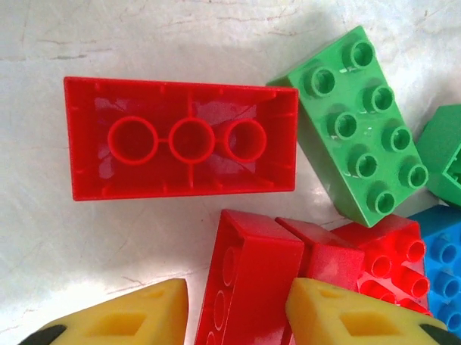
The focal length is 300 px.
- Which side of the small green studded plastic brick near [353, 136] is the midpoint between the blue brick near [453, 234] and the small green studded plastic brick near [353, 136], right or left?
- Right
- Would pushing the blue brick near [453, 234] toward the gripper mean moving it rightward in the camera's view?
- No
